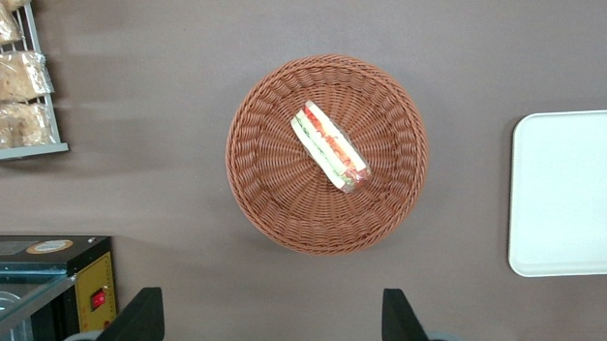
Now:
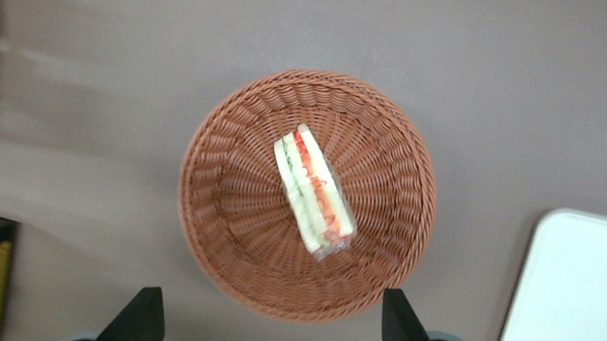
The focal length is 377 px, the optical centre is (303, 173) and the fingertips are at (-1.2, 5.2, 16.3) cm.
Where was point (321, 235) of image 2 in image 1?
[344, 174]
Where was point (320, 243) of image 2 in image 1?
[344, 180]
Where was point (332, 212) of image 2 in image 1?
[347, 157]
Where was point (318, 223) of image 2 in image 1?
[339, 167]
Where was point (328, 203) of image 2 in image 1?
[343, 151]
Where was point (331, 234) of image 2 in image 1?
[351, 172]
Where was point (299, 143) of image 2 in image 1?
[309, 116]
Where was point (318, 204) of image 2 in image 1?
[336, 154]
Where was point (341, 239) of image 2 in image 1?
[358, 173]
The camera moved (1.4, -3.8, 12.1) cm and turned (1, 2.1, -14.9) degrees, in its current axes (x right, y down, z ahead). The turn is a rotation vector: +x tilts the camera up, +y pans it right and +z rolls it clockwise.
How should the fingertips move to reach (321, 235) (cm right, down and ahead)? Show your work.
Match in image 1: (344, 174)
Lens distortion: small
Without the rotation = (344, 174) rotated by (-1, -2.1, 14.9) degrees = (328, 189)
Disparity in y = 189 - 235 = -46 px
Pixels from centre = 189 - 173 = 16 px
Depth = (focal length × move down - pixels from centre × move ahead) / disparity = (377 × (-3.8) - 16 × 12.1) / (-46) = (-1432.6 - 193.6) / (-46) = -1626.2 / (-46) = 35.4 cm
Right of the camera = (x - centre x) × depth / focal length = (321 - 303) × 35.4 / 377 = 1.7 cm
Down from the camera = (y - centre y) × depth / focal length = (235 - 173) × 35.4 / 377 = 5.8 cm
From the fingertips = (right, down, depth) - fingertips = (1.7, 5.8, 35.4) - (-1.2, 5.2, 16.3) = (2.9, 0.6, 19.1) cm
Would the fingertips close on that exact spot? no
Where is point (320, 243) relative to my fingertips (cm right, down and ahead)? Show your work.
Match in image 1: (344, 180)
Lens distortion: small
Without the rotation = (344, 180) rotated by (-1, -2.1, 14.9) degrees = (326, 195)
Disparity in y = 195 - 243 = -48 px
Pixels from centre = 195 - 173 = 22 px
Depth = (focal length × move down - pixels from centre × move ahead) / disparity = (377 × (-3.8) - 22 × 12.1) / (-48) = (-1432.6 - 266.2) / (-48) = -1698.8 / (-48) = 35.4 cm
Right of the camera = (x - centre x) × depth / focal length = (320 - 303) × 35.4 / 377 = 1.6 cm
Down from the camera = (y - centre y) × depth / focal length = (243 - 173) × 35.4 / 377 = 6.6 cm
From the fingertips = (right, down, depth) - fingertips = (1.6, 6.6, 35.4) - (-1.2, 5.2, 16.3) = (2.8, 1.4, 19.1) cm
Would the fingertips close on that exact spot? no
